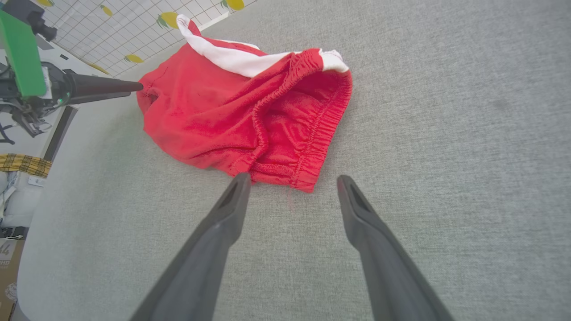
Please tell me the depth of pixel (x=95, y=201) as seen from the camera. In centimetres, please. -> 31.2
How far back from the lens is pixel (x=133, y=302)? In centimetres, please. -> 22.7
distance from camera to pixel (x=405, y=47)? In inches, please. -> 7.1
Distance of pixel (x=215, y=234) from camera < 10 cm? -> yes
